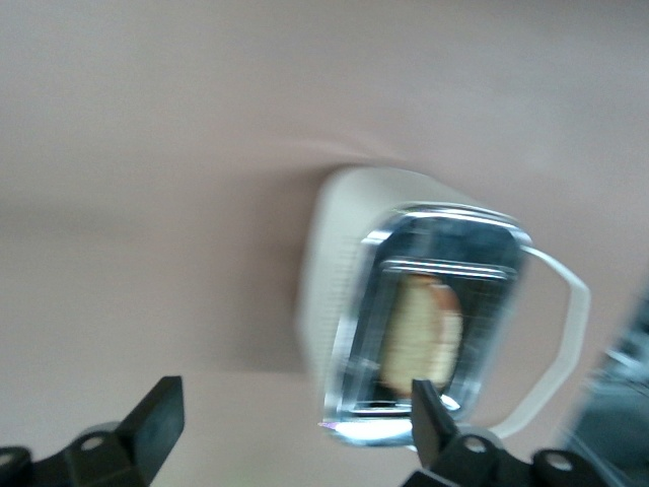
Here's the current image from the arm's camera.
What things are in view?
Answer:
Toaster, bread slice, white cord or strap, black gripper fingers, dark shiny object at the right edge
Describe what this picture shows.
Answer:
A blurry view past two black gripper fingers shows a white toaster with a shiny metal top and a slice of bread in it, on a plain pale surface.
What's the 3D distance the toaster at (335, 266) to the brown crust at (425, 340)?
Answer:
11.0 centimetres.
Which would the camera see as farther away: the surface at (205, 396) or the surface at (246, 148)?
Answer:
The surface at (205, 396).
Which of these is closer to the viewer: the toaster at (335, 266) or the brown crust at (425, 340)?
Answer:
The brown crust.
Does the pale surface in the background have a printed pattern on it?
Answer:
No, it looks plain, with no printed pattern.
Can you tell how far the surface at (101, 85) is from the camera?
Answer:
37.8 centimetres.
